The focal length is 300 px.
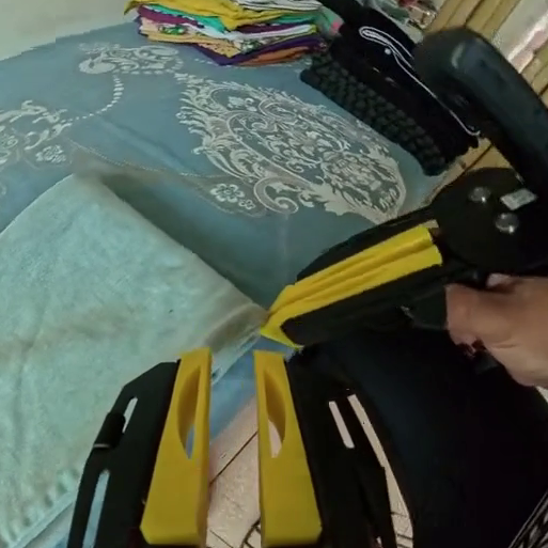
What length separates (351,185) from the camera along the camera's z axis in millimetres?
520

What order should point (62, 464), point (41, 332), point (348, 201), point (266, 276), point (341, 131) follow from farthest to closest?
point (341, 131) > point (348, 201) > point (266, 276) > point (41, 332) > point (62, 464)

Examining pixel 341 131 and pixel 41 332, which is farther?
pixel 341 131

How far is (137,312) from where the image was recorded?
26.1 cm

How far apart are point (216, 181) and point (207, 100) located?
26.4cm

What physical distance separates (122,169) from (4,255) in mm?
208

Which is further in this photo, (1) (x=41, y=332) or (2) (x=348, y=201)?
(2) (x=348, y=201)

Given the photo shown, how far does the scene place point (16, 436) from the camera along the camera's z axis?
16.8cm

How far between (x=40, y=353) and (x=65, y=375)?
0.037m

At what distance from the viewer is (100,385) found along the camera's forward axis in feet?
0.706

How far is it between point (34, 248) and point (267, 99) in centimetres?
56.4

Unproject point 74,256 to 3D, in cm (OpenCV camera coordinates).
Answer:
(-20.2, -2.9, 27.0)

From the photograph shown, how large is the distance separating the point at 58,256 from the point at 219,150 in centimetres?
30.5

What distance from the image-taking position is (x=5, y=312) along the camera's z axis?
0.737 feet

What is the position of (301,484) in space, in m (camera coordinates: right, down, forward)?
(0.009, 0.051, 0.062)

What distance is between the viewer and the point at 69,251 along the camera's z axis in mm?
270

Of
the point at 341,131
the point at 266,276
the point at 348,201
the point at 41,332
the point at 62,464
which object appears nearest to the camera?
the point at 62,464

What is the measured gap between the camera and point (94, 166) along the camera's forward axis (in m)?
0.389

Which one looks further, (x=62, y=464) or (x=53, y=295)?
(x=53, y=295)

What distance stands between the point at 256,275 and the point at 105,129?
375mm

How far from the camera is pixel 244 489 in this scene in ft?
2.318

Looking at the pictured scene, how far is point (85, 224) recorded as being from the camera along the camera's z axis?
283mm

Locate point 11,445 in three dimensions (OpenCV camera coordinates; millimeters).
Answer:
(-227, 132, 161)
